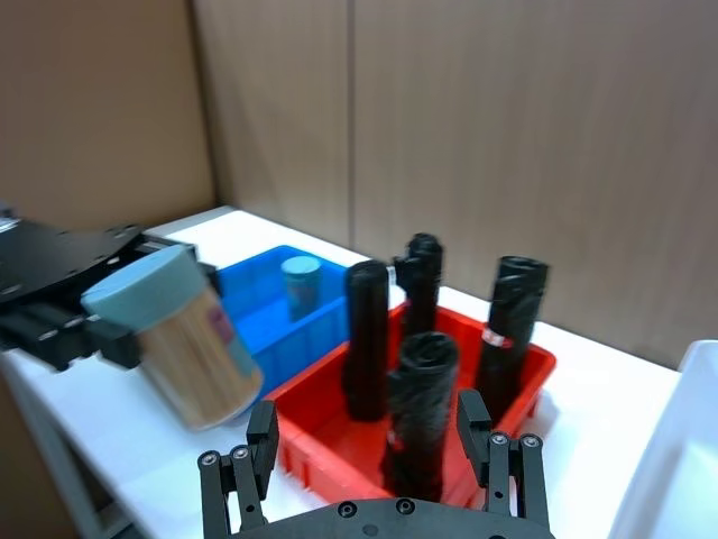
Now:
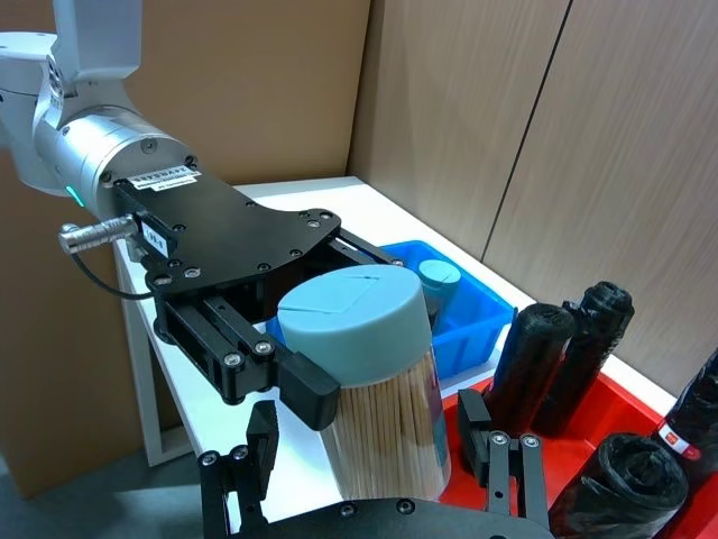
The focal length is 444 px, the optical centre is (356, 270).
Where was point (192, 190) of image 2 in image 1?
[13, 233]
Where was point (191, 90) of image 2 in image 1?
[30, 159]
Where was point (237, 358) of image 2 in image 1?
[50, 334]
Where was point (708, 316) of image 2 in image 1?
[520, 241]
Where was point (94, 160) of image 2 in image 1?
out of view
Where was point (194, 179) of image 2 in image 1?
[15, 224]
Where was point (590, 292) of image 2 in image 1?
[410, 245]
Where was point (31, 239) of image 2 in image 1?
out of view
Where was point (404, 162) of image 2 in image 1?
[264, 180]
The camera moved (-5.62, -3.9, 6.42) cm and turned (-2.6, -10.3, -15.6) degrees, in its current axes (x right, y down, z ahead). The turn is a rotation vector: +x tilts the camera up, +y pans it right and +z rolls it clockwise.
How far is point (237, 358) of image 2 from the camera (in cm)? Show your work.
In image 1: (50, 334)
Lens distortion: small
With the camera's turn undone = (50, 334) rotated by (2.6, 10.3, 15.6) degrees = (153, 243)
Parallax in y = 243 - 358 = -115 px
Pixels from centre = 243 - 270 = -27 px
Depth = (focal length · move down - pixels from centre · move ahead) / parallax = (444 · (-3.9) - (-27) · 6.42) / (-115) = (-1731.6 - (-173.34)) / (-115) = -1558.26 / (-115) = 13.6 cm
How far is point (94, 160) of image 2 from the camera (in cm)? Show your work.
In image 1: out of view, so can't triangulate
Depth ≈ 20.0 cm
